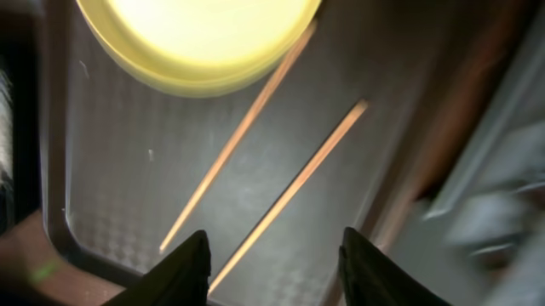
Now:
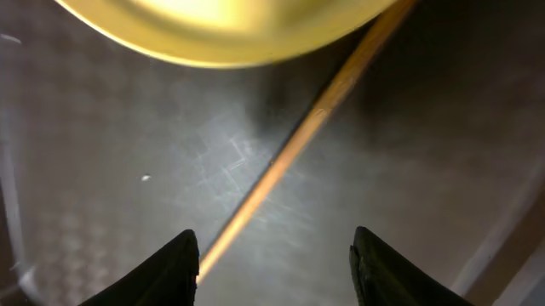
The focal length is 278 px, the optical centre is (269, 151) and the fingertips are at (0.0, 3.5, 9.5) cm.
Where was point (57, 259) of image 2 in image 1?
[91, 210]
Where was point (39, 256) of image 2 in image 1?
[79, 205]
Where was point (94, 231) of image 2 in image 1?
[116, 191]
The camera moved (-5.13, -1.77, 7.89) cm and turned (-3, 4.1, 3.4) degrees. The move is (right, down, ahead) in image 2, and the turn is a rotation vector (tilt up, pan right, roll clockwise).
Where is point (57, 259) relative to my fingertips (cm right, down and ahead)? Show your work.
In image 1: (91, 210)
Lens distortion: small
Corrected for the turn = (91, 210) rotated by (3, -4.1, -3.4) degrees = (67, 209)
Parallax in y = 209 - 259 = -50 px
Pixels from centre = 209 - 151 = 58 px
Depth = (focal length · move down - pixels from centre · move ahead) / parallax = (278 · (-1.77) - 58 · 7.89) / (-50) = (-492.06 - 457.62) / (-50) = -949.68 / (-50) = 19.0 cm
Right of the camera ≈ -14.8 cm
Down from the camera ≈ 7.5 cm
Offset = (right, down, depth) - fingertips = (-14.8, 7.5, 19.0) - (0.0, 3.5, 9.5) = (-14.8, 4.0, 9.5) cm
Is that point where the fingertips would close? no
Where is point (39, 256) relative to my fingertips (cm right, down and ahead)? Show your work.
In image 1: (79, 205)
Lens distortion: small
Corrected for the turn = (79, 205) rotated by (3, -4.1, -3.4) degrees = (54, 205)
Parallax in y = 205 - 256 = -51 px
Pixels from centre = 205 - 151 = 54 px
Depth = (focal length · move down - pixels from centre · move ahead) / parallax = (278 · (-1.77) - 54 · 7.89) / (-51) = (-492.06 - 426.06) / (-51) = -918.12 / (-51) = 18.0 cm
Right of the camera ≈ -15.1 cm
Down from the camera ≈ 6.9 cm
Offset = (right, down, depth) - fingertips = (-15.1, 6.9, 18.0) - (0.0, 3.5, 9.5) = (-15.1, 3.4, 8.5) cm
Is that point where the fingertips would close? no
